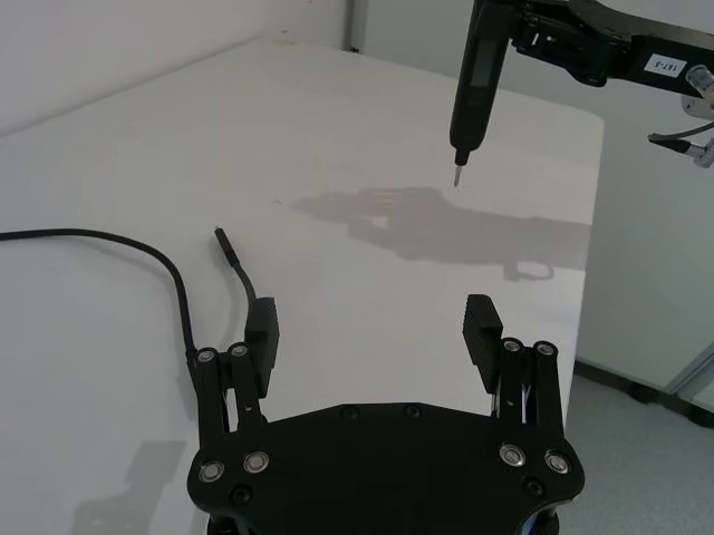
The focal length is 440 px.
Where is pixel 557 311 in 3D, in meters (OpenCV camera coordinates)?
(0.133, 0.028, 0.290)

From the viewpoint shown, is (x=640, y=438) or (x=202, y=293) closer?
(x=202, y=293)

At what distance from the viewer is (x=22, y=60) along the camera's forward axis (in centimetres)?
39.2

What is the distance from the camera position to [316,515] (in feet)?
0.291

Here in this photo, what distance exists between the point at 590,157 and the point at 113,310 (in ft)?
1.557

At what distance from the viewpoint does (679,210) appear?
0.850 metres

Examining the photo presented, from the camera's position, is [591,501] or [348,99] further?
[591,501]

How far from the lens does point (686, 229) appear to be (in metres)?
0.864

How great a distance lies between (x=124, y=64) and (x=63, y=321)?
37.1cm

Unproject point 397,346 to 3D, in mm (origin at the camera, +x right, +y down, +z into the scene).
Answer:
(25, 45, 258)

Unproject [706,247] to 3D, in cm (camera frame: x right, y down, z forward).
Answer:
(70.2, -4.2, 87.0)

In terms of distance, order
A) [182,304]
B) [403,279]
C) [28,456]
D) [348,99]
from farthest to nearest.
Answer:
[348,99], [403,279], [182,304], [28,456]

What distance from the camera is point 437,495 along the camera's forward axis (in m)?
0.092

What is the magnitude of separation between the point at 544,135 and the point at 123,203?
0.445m

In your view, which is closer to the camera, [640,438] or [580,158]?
[580,158]

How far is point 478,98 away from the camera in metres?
0.283

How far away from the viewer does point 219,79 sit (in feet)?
1.804

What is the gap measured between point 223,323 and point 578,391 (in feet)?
3.840

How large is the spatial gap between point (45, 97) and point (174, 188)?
0.195 metres

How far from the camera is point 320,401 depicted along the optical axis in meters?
0.227

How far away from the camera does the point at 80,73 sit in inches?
17.59

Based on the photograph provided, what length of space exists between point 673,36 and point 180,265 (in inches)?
12.73

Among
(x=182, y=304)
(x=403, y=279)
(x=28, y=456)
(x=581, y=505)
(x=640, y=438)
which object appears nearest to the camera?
(x=28, y=456)
